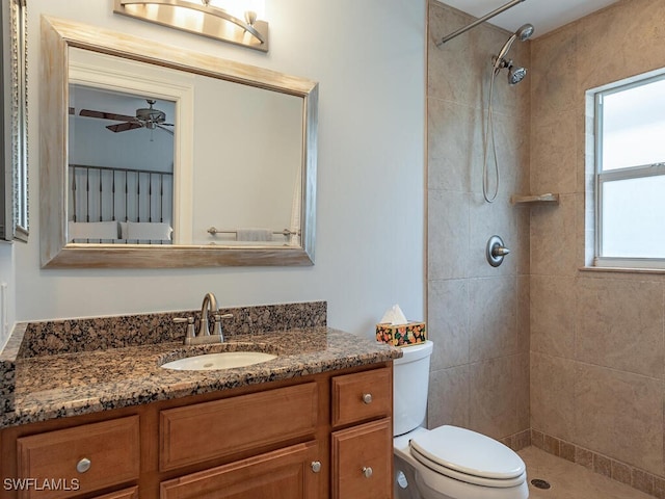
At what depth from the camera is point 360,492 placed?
139 cm

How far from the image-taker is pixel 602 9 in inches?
92.3

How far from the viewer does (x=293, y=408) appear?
4.10ft

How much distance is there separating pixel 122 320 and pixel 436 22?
2100 millimetres

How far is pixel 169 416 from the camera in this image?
106 centimetres

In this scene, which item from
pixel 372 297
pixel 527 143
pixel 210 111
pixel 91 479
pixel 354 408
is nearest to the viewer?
pixel 91 479

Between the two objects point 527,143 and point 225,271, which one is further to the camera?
point 527,143

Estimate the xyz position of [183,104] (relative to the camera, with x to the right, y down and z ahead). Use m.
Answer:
(-0.56, -0.54, 1.61)

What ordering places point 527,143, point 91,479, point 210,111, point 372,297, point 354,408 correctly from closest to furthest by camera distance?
point 91,479
point 354,408
point 210,111
point 372,297
point 527,143

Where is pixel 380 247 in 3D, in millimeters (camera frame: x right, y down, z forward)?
(236, -8, 2096)

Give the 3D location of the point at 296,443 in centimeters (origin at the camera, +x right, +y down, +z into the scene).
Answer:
(-11, 57, 126)

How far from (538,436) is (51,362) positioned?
8.79 feet

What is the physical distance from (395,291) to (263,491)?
3.84ft

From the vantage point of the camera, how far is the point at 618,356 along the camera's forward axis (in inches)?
90.5

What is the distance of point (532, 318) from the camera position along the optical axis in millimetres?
2719

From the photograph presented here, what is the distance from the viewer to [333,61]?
1.94 m

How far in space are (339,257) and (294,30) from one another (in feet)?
3.29

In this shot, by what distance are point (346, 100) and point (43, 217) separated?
1.31 m

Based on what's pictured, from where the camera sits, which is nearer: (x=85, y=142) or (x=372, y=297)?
(x=85, y=142)

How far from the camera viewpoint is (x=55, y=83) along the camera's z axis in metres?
1.38

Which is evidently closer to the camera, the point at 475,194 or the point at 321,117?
the point at 321,117

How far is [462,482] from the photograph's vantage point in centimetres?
153

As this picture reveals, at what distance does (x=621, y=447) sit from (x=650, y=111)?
70.7 inches
